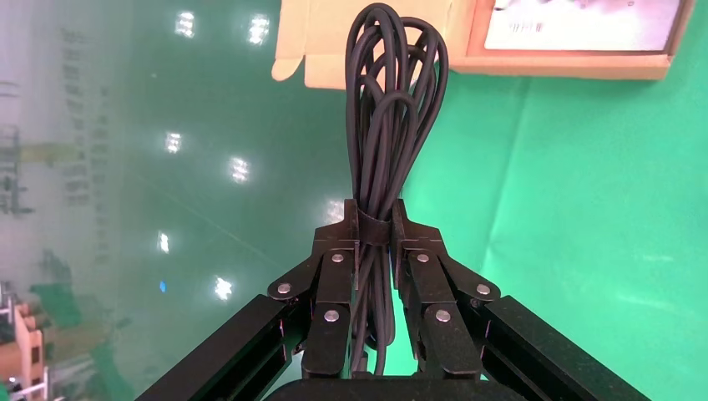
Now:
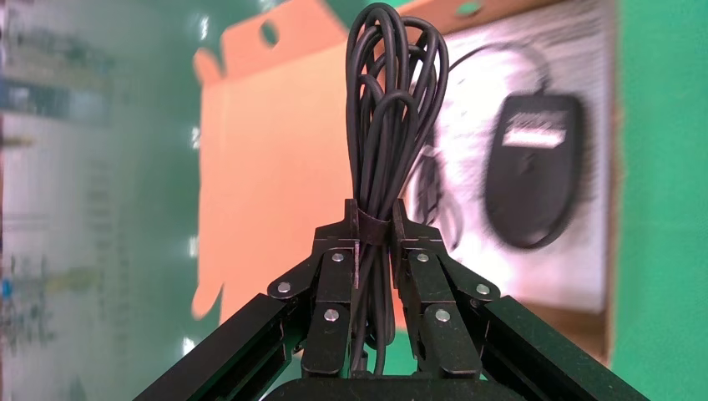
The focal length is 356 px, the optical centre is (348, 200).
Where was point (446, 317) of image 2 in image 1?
on the gripper
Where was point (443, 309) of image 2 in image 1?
on the gripper
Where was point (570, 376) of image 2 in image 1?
on the gripper
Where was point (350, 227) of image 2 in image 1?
on the gripper
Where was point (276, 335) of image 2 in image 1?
on the gripper
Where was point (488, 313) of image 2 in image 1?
on the gripper
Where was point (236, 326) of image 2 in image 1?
on the gripper
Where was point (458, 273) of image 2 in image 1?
on the gripper
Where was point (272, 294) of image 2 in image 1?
on the gripper
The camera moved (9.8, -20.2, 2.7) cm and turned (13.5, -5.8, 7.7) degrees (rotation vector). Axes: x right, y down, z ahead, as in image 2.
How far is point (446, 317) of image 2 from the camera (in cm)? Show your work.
Same point in image 1: it moves with the camera, so can't triangulate
Depth by eye ≈ 9.2 cm
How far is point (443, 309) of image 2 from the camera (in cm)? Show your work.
Same point in image 1: it moves with the camera, so can't triangulate
Depth by eye ≈ 9.4 cm
